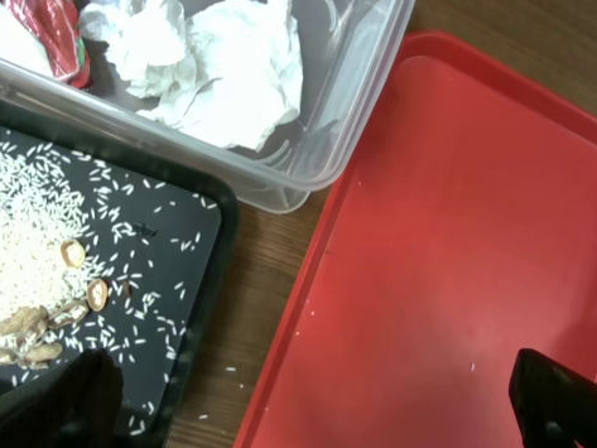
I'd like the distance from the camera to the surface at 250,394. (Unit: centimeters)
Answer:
The depth is 28.5cm.
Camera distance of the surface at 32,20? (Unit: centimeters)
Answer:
The surface at 32,20 sits about 25.2cm away.
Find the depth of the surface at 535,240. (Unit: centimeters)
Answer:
Roughly 33.3cm.
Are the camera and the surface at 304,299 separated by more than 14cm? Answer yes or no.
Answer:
yes
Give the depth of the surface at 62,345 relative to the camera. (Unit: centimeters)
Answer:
26.0cm from the camera.
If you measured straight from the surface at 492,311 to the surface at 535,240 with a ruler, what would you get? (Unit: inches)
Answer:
Straight line: 2.8in.
